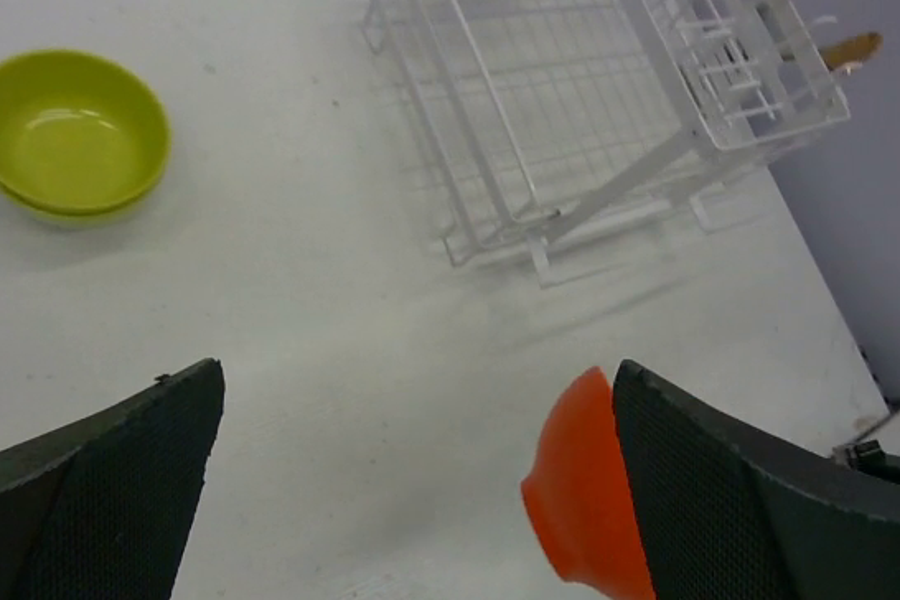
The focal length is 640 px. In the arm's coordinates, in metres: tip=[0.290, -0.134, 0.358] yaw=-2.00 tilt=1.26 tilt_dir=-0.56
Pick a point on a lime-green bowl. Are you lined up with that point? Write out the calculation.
Lime-green bowl: pixel (70, 137)
Going straight down, the gripper lands at: (233, 503)
Error right in the picture ≈ -0.143 m
Error up in the picture ≈ 0.233 m
Picture right, in the arm's axes = (cos(yaw), sin(yaw)) = (cos(-2.00), sin(-2.00)) = (-0.416, -0.909)
Picture up, in the arm's axes = (-sin(yaw), cos(yaw)) = (0.909, -0.416)
Move = error right × picture right + error up × picture up = -0.143 × (-0.416, -0.909) + 0.233 × (0.909, -0.416) = (0.271, 0.033) m
Goal = tip + move = (0.290, -0.134) + (0.271, 0.033) = (0.561, -0.101) m
Length of the move = √(0.271² + 0.033²) = 0.273 m
Lined up (within 0.02 m)? 0.273 ≥ 0.02, so no
